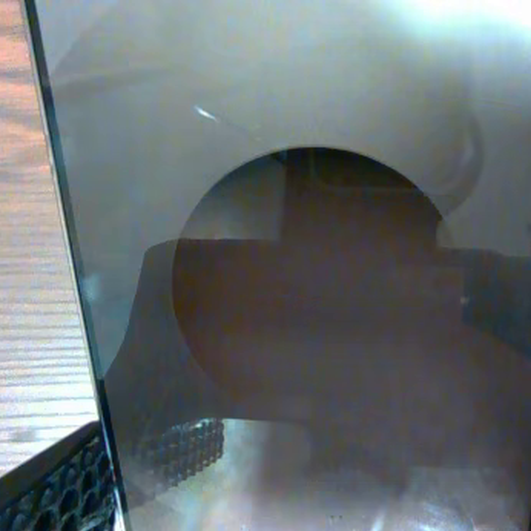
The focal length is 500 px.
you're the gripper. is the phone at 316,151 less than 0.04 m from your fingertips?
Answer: No.
